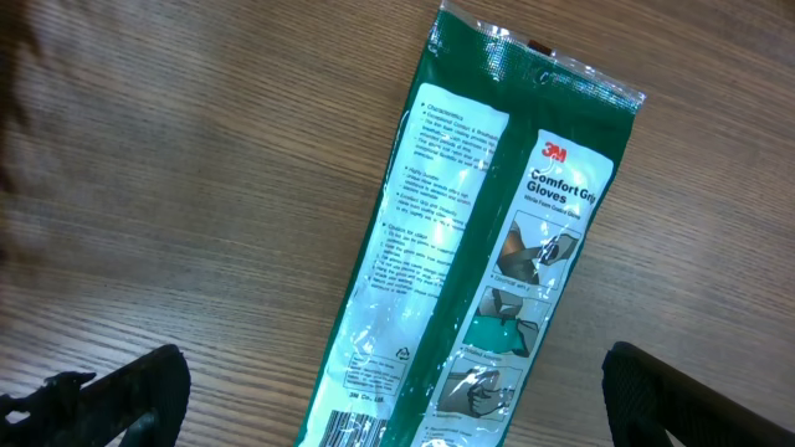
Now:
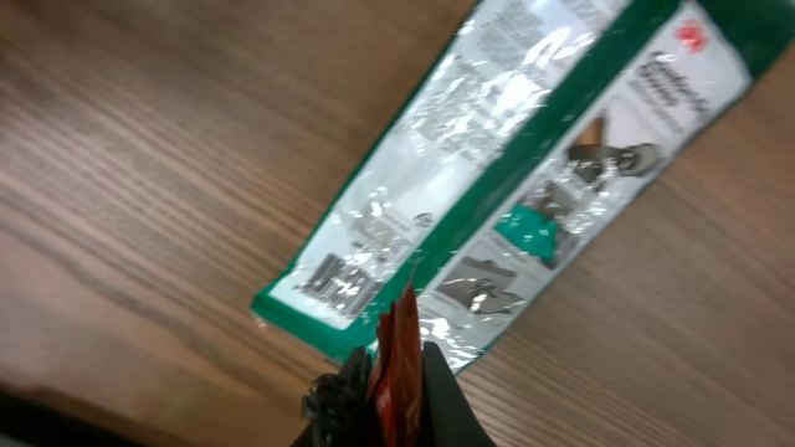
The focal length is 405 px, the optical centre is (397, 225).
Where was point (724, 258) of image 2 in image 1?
[665, 297]
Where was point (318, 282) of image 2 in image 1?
[330, 440]
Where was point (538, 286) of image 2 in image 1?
[521, 374]
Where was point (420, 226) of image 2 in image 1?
[401, 361]
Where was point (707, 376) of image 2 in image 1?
hidden
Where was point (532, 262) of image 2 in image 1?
[507, 357]
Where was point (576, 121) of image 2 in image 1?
[497, 238]
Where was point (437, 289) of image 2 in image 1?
[437, 409]
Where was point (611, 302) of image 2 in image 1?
[589, 365]
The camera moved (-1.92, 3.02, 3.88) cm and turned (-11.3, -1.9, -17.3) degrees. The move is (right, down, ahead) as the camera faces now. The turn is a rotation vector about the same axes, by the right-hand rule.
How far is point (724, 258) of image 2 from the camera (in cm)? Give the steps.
Match in image 1: (665, 297)
Lens distortion: small
Without the rotation = (665, 297) rotated by (11.3, 1.9, 17.3) degrees = (653, 295)
Disparity in x = 653 - 724 = -71 px
Pixels from centre = 653 - 397 = 256 px
Depth = (focal length * move right - pixels from centre * move ahead) / disparity = (405 * (-1.92) - 256 * 3.88) / (-71) = (-777.6 - 993.28) / (-71) = -1770.88 / (-71) = 24.9 cm
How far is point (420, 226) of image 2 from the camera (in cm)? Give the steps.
Match in image 1: (401, 361)
Lens distortion: small
Without the rotation = (401, 361) rotated by (11.3, 1.9, 17.3) degrees = (387, 275)
Disparity in y = 275 - 226 = 49 px
Pixels from centre = 275 - 225 = 50 px
Depth = (focal length * move down - pixels from centre * move ahead) / disparity = (405 * 3.02 - 50 * 3.88) / 49 = (1223.1 - 194) / 49 = 1029.1 / 49 = 21.0 cm
